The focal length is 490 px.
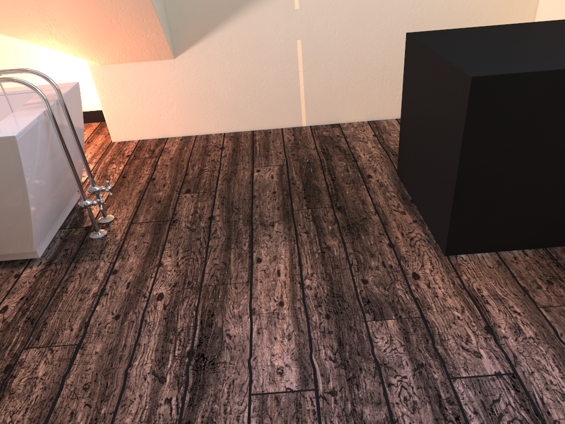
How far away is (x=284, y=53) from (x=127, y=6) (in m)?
1.05

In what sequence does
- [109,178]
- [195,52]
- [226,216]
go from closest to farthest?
[226,216] < [109,178] < [195,52]

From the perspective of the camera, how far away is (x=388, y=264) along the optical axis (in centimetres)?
210

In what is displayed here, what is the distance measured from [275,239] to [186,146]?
145 cm

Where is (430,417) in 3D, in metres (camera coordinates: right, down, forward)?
(0.44, 0.56, 1.46)

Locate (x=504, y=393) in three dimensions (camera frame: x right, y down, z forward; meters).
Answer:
(0.69, 0.50, 1.51)

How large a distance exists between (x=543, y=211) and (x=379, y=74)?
182 centimetres

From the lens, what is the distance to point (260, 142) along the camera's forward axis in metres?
3.43

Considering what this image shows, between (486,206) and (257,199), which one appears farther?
(257,199)

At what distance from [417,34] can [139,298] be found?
1.76m

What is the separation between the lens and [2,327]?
6.37 feet

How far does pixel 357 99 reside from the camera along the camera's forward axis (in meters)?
3.55

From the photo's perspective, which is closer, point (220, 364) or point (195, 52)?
point (220, 364)

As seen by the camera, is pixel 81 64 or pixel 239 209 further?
pixel 81 64

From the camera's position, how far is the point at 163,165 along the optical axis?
3196 millimetres

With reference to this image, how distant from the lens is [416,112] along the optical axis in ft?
7.64

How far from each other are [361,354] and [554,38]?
5.11ft

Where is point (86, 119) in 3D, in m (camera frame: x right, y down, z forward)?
(-1.63, -0.93, 4.08)

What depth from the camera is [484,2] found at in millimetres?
3222

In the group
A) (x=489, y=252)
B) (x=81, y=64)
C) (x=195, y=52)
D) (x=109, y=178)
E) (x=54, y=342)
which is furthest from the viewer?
(x=81, y=64)

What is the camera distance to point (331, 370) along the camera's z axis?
164 cm

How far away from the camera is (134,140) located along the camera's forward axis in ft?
12.0

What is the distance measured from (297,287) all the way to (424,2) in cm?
228
